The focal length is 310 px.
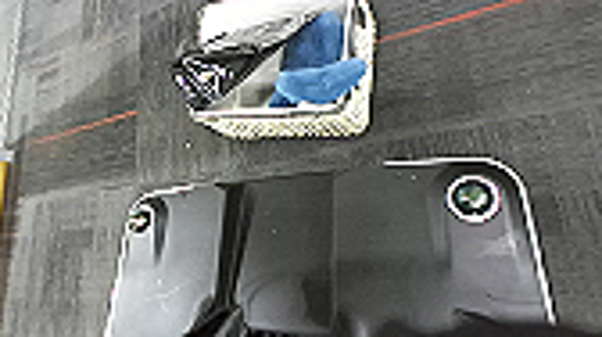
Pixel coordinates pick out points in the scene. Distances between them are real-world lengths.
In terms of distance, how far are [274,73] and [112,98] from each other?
658 mm

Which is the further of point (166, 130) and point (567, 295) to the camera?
point (166, 130)

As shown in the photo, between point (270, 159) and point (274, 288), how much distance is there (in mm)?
402

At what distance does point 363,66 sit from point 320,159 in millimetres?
307

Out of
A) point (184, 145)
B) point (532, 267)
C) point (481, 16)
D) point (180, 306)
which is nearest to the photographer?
point (532, 267)

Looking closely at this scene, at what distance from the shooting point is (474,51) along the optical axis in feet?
2.150

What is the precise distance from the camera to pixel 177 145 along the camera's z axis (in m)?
0.955

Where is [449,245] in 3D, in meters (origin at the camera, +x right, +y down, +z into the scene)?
(0.184, 0.087, 0.364)

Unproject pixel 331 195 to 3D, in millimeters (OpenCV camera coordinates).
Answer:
(62, 38, 494)

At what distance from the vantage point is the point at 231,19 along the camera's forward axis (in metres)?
0.779

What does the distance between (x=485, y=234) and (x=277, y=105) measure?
0.482 metres

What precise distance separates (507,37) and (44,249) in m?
1.539

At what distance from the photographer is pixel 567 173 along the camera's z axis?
0.559 meters

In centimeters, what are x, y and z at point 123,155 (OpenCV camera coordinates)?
(-56.5, -5.1, 104.5)

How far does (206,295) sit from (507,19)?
2.567ft

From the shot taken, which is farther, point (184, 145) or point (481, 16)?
point (184, 145)

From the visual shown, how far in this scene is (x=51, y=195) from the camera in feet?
3.841

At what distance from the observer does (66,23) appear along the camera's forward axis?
1.327m

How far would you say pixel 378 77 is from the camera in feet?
2.402

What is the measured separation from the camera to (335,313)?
40.8 cm

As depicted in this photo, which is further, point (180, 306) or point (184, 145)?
point (184, 145)

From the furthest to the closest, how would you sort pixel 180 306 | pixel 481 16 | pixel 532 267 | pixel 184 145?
pixel 184 145 > pixel 481 16 > pixel 180 306 > pixel 532 267

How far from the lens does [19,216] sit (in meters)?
1.234
